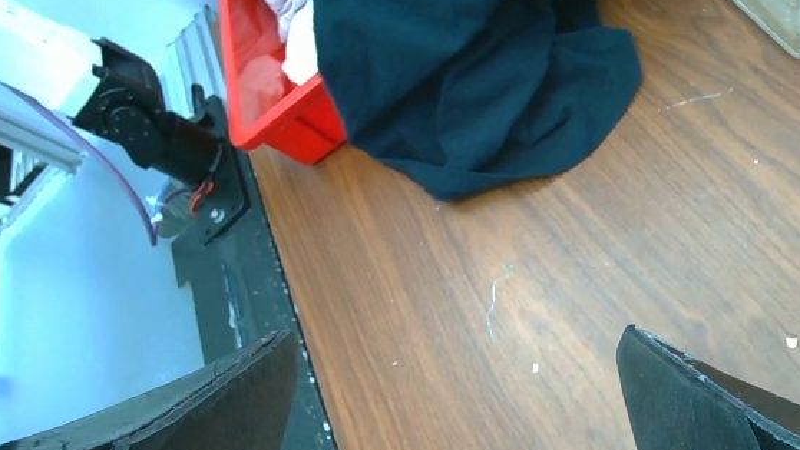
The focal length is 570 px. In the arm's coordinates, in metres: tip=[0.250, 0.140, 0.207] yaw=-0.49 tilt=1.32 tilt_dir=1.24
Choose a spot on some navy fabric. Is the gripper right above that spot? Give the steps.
Navy fabric: at (473, 72)
Going straight down, the gripper lands at: (648, 426)
Gap right in the picture: about -0.072 m
Gap up in the picture: about 0.233 m
Picture right, in the arm's axes = (cos(yaw), sin(yaw)) = (cos(-0.49), sin(-0.49)) = (0.882, -0.471)
Picture up, in the arm's axes = (-sin(yaw), cos(yaw)) = (0.471, 0.882)
Move = gap right * picture right + gap up * picture up = -0.072 * (0.882, -0.471) + 0.233 * (0.471, 0.882) = (0.046, 0.239) m
New position = tip + move = (0.250, 0.140) + (0.046, 0.239) = (0.296, 0.379) m
Distance to move = sqrt(0.046^2 + 0.239^2) = 0.243 m
Lined up (within 0.02 m)? 0.243 >= 0.02, so no
